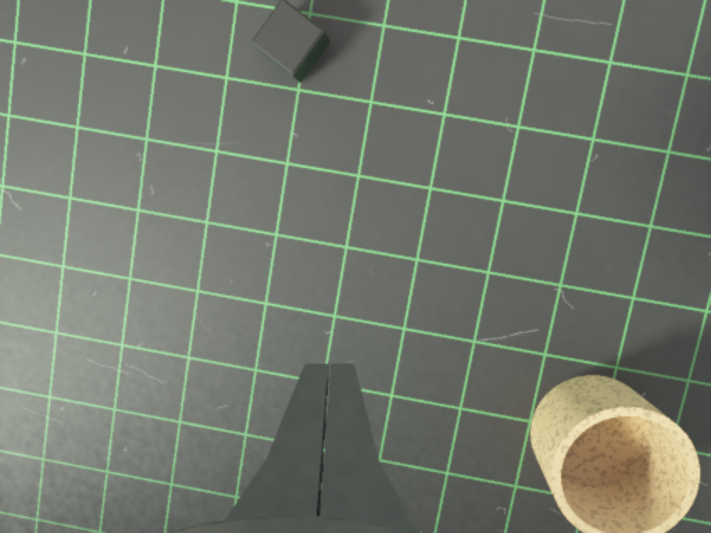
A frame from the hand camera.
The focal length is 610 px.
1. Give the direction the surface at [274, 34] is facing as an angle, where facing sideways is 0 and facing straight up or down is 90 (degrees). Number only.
90
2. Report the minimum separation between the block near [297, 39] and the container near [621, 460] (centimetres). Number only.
17
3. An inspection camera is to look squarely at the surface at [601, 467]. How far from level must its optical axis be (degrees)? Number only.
90
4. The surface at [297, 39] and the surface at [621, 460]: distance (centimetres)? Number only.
23
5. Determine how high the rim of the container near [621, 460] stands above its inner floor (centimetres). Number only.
4
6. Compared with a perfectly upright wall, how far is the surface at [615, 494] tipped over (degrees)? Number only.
1
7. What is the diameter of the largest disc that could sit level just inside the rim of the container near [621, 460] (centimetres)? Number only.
5
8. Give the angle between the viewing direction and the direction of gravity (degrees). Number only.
9
